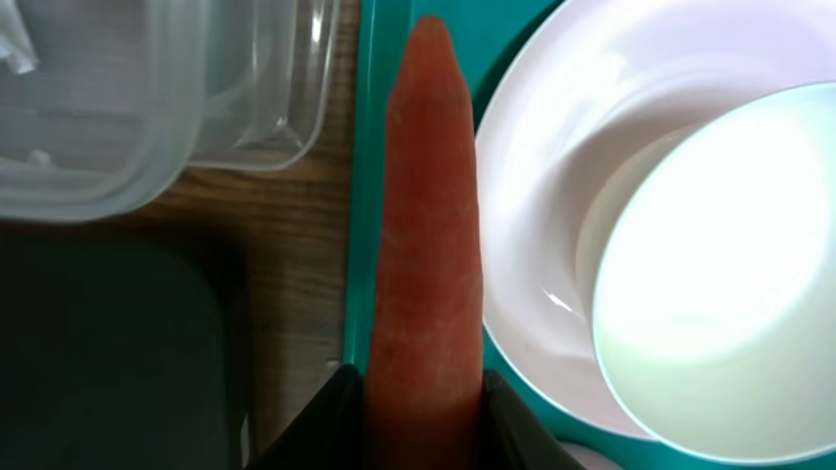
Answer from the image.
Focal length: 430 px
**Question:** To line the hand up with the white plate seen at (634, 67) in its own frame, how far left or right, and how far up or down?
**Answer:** right: 7.7 centimetres / up: 6.0 centimetres

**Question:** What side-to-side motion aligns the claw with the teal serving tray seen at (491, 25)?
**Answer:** right: 2.7 centimetres

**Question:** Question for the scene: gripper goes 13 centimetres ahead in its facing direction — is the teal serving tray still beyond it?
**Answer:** no

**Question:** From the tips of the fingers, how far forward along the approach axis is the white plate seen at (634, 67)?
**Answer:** approx. 9.1 centimetres

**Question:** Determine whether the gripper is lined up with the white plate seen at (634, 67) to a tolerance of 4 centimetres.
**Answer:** no

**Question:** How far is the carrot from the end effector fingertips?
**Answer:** approx. 2.4 centimetres

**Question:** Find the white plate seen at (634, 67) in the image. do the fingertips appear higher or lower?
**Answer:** lower

